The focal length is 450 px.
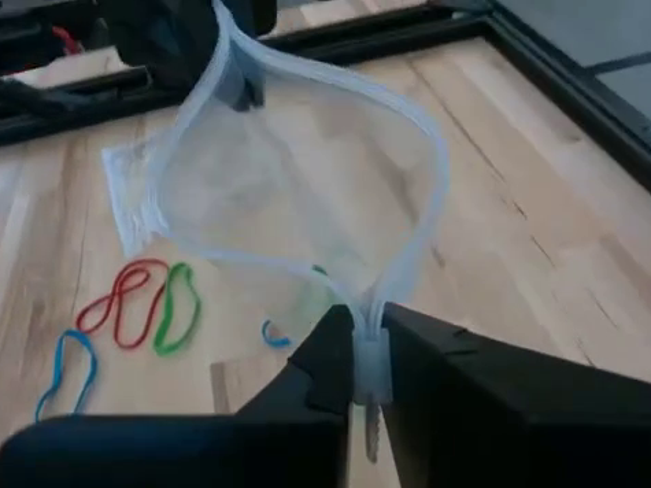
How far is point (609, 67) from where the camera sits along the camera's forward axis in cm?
175.5

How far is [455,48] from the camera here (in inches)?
20.63

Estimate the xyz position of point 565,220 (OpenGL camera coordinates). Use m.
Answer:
(0.185, 0.019, -0.348)

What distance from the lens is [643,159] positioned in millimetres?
360

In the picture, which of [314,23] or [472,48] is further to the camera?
[314,23]

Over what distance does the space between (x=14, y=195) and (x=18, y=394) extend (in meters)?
0.224

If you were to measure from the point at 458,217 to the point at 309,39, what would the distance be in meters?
0.317

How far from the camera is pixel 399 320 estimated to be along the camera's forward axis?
0.297 feet

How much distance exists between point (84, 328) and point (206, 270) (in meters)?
0.098

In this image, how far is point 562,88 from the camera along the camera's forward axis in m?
0.431

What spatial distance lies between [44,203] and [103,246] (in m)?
0.100

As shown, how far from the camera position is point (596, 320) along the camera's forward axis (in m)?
0.293

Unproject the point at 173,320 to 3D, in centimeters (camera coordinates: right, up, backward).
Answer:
(-11.1, -5.6, -32.0)

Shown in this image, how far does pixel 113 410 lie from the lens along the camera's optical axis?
28.0 centimetres

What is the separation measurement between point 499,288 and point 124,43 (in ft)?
0.887

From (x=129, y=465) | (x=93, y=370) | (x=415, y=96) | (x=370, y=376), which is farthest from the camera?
(x=415, y=96)

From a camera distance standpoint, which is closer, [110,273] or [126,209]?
[110,273]

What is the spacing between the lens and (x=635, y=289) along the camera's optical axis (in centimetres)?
30.5

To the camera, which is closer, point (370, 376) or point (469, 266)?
point (370, 376)

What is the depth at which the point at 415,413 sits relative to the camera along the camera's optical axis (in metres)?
0.067

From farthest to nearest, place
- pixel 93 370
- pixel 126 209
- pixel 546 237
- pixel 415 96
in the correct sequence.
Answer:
pixel 415 96 > pixel 126 209 > pixel 546 237 > pixel 93 370

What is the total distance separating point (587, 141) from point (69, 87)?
549mm

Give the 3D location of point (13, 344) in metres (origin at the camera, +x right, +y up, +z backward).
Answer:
(-0.231, -0.074, -0.316)
